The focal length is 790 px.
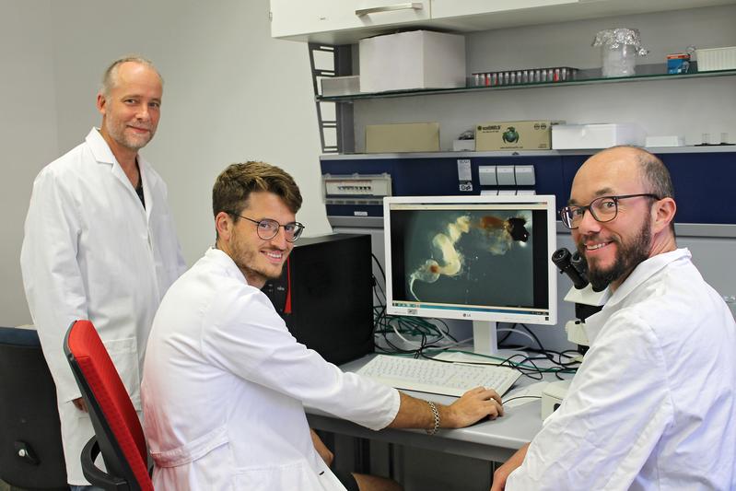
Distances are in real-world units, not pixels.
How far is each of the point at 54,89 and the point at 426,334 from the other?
2392 millimetres

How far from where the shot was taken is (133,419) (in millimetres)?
1609

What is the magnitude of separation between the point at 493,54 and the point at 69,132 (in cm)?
228

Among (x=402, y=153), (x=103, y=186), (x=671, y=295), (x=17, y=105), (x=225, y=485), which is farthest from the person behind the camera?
(x=17, y=105)

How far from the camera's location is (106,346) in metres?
2.06

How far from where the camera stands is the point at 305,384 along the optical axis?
1.61m

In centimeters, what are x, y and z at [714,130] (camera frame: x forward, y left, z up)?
(221, -97, 32)

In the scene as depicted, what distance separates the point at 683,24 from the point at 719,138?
1.10ft

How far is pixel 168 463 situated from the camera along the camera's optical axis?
62.1 inches

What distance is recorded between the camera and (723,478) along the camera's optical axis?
1248mm

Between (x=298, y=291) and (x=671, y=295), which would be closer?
(x=671, y=295)

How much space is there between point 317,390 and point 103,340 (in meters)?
0.74

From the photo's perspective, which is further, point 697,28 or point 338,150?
point 338,150

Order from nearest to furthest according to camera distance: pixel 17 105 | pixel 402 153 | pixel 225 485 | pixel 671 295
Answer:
pixel 671 295
pixel 225 485
pixel 402 153
pixel 17 105

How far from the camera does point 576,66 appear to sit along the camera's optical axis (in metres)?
2.38

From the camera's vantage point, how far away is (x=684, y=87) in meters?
2.24

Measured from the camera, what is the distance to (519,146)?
240cm

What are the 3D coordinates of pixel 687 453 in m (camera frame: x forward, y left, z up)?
(1.22, -0.50, -0.32)

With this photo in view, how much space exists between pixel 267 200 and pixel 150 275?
0.66 metres

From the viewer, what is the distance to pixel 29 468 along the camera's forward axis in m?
2.04

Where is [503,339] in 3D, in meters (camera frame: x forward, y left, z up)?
(2.49, -0.43, -0.30)

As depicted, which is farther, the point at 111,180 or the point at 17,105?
the point at 17,105

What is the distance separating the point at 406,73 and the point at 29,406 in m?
1.40
